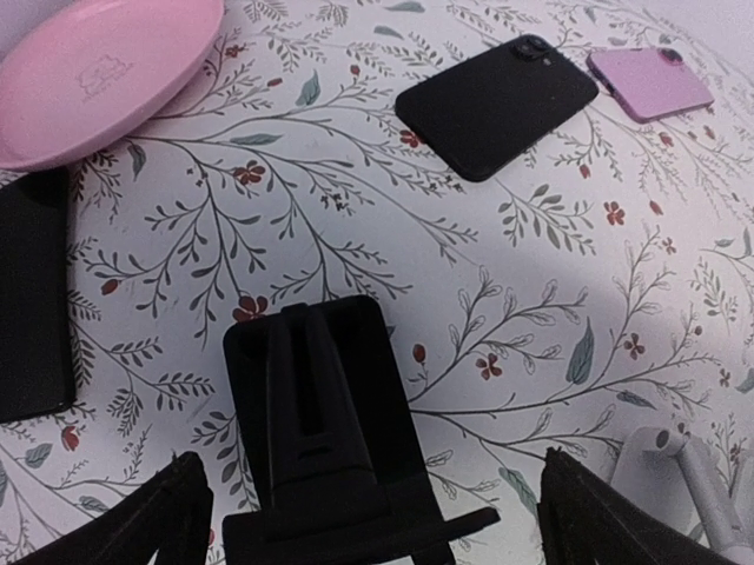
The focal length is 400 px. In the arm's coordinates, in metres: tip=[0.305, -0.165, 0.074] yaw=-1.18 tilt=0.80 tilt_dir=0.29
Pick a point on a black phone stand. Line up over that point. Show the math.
Black phone stand: at (344, 489)
Where the gripper would land: (374, 479)
Offset right in the image ≈ -0.008 m
Offset up in the image ≈ 0.000 m
Image right, in the arm's axes = (cos(yaw), sin(yaw)) = (cos(-1.18), sin(-1.18)) = (0.381, -0.925)
Image up, in the arm's axes = (-sin(yaw), cos(yaw)) = (0.925, 0.381)
Move = offset right × image right + offset up × image up = -0.008 × (0.381, -0.925) + 0.000 × (0.925, 0.381) = (-0.003, 0.007) m
Goal = tip + move = (0.305, -0.165) + (-0.003, 0.007) = (0.302, -0.158) m
Length of the move = √((-0.003)² + 0.007²) = 0.008 m
Lined up before moving (within 0.02 m)? 0.008 < 0.02, so yes
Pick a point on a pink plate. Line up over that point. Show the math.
Pink plate: at (96, 71)
Where the gripper would land: (374, 479)
Offset right in the image ≈ -0.192 m
Offset up in the image ≈ 0.226 m
Image right, in the arm's axes = (cos(yaw), sin(yaw)) = (cos(-1.18), sin(-1.18)) = (0.381, -0.925)
Image up, in the arm's axes = (-sin(yaw), cos(yaw)) = (0.925, 0.381)
Move = offset right × image right + offset up × image up = -0.192 × (0.381, -0.925) + 0.226 × (0.925, 0.381) = (0.136, 0.264) m
Goal = tip + move = (0.305, -0.165) + (0.136, 0.264) = (0.441, 0.099) m
Length of the move = √(0.136² + 0.264²) = 0.297 m
Lined up before moving (within 0.02 m)? 0.297 ≥ 0.02, so no
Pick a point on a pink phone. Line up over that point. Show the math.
Pink phone: at (650, 81)
Where the gripper would land: (374, 479)
Offset right in the image ≈ 0.233 m
Offset up in the image ≈ 0.252 m
Image right, in the arm's axes = (cos(yaw), sin(yaw)) = (cos(-1.18), sin(-1.18)) = (0.381, -0.925)
Image up, in the arm's axes = (-sin(yaw), cos(yaw)) = (0.925, 0.381)
Move = offset right × image right + offset up × image up = 0.233 × (0.381, -0.925) + 0.252 × (0.925, 0.381) = (0.322, -0.120) m
Goal = tip + move = (0.305, -0.165) + (0.322, -0.120) = (0.627, -0.285) m
Length of the move = √(0.322² + (-0.120)²) = 0.344 m
Lined up before moving (within 0.02 m)? 0.344 ≥ 0.02, so no
